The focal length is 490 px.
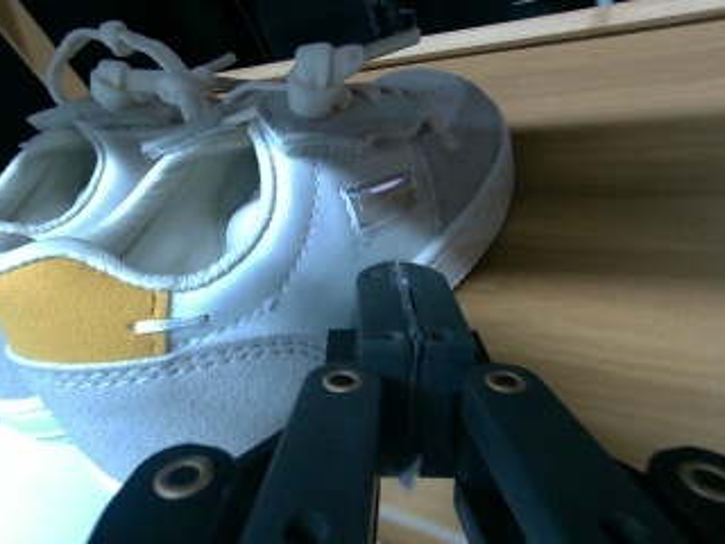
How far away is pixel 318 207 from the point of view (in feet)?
0.310

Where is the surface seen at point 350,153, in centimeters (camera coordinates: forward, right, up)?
(9.9, -0.3, 2.4)

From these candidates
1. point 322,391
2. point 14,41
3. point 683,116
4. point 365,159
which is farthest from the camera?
point 14,41

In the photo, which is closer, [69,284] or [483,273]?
[69,284]

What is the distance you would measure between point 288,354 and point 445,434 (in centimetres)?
3.3

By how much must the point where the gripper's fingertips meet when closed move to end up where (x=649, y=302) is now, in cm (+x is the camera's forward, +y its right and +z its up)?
(0.8, 6.3, -0.1)

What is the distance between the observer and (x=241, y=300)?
0.089m

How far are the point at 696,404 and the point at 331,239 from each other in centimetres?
8.2

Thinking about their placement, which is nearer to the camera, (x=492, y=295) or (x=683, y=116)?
(x=492, y=295)

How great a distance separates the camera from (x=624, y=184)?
150 millimetres

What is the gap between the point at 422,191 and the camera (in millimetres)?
112

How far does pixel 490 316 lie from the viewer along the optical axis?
133 mm

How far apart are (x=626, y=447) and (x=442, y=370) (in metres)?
0.052

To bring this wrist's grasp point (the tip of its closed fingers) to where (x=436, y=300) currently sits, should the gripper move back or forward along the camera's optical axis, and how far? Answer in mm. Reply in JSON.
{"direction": "back", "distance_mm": 26}

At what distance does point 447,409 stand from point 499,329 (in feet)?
0.191

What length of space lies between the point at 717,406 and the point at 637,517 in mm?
68

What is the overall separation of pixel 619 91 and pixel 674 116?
25 mm

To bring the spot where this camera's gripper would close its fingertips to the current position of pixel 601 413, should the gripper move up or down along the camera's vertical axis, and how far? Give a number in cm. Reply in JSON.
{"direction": "down", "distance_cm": 2.4}

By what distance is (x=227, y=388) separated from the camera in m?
0.092

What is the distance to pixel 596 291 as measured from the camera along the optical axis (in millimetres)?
128

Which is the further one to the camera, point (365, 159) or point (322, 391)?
point (365, 159)

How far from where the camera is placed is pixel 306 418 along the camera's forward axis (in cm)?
6.2

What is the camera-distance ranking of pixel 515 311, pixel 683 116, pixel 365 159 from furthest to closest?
1. pixel 683 116
2. pixel 515 311
3. pixel 365 159

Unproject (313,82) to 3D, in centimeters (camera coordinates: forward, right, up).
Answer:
(9.9, -1.0, 3.8)

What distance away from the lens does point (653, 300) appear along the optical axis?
0.121m

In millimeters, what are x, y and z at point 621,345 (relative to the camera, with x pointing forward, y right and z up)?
(116, 60, -17)

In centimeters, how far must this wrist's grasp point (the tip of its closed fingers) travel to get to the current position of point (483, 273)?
4.1
